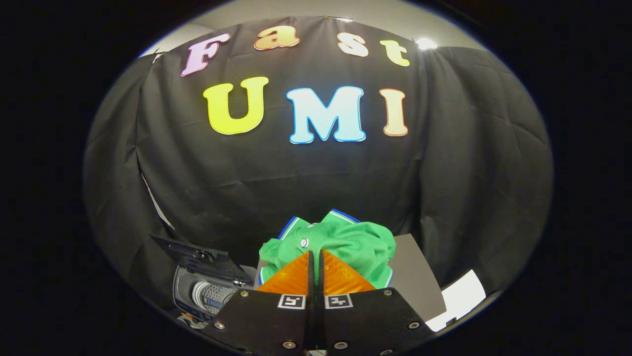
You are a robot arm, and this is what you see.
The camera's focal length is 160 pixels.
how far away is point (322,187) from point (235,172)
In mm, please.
461 millimeters
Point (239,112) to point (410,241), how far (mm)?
873 millimeters
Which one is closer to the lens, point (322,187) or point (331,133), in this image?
point (331,133)
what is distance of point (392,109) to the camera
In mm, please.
706 millimeters
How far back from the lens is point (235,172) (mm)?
743 millimeters
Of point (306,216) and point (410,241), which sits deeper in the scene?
point (306,216)
